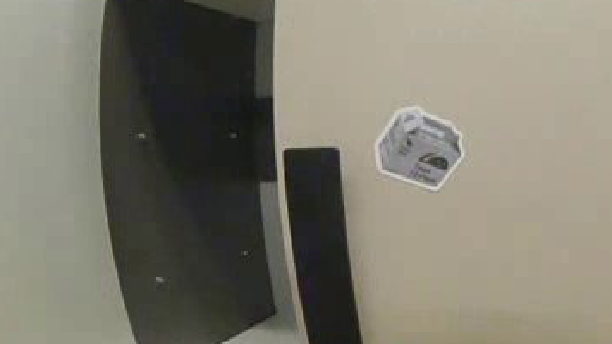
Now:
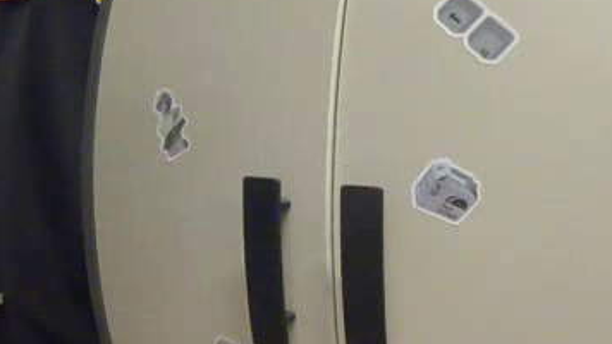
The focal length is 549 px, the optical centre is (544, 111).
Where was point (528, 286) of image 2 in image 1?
[532, 253]
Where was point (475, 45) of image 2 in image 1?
out of view
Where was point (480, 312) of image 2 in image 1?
[479, 286]
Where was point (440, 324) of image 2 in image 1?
[435, 302]
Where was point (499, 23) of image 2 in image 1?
out of view
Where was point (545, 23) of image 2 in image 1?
out of view
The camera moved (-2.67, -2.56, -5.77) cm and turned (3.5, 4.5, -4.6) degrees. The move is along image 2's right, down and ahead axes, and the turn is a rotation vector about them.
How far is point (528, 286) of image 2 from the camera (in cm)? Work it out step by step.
Same point in image 1: (532, 253)
Lens distortion: too large to triangulate
Depth by eye ~ 34.6 cm
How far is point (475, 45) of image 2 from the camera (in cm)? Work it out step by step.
Same point in image 1: out of view, so can't triangulate
Depth by eye ~ 36.2 cm
